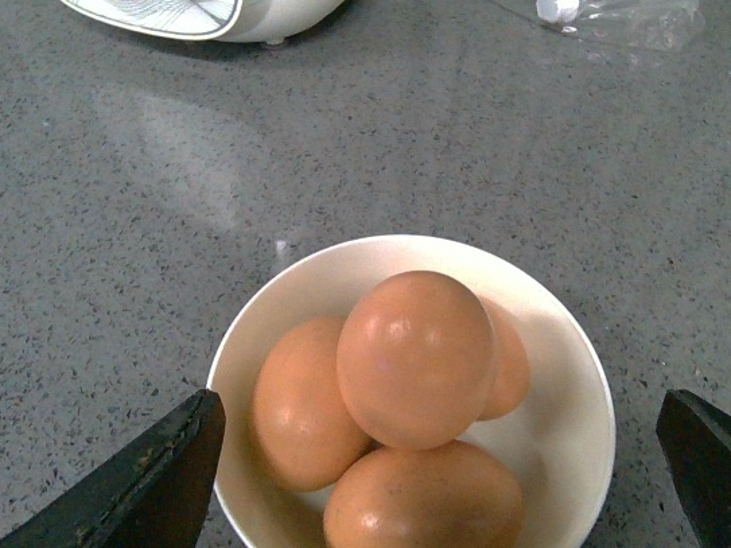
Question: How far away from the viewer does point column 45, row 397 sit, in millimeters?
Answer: Roughly 206 mm

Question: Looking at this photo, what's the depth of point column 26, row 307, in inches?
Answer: Roughly 9.1 in

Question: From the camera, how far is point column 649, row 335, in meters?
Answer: Roughly 0.221 m

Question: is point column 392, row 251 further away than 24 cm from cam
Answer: No

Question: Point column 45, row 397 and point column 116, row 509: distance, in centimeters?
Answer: Roughly 16.6 cm

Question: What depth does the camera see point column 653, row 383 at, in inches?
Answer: Roughly 8.2 in

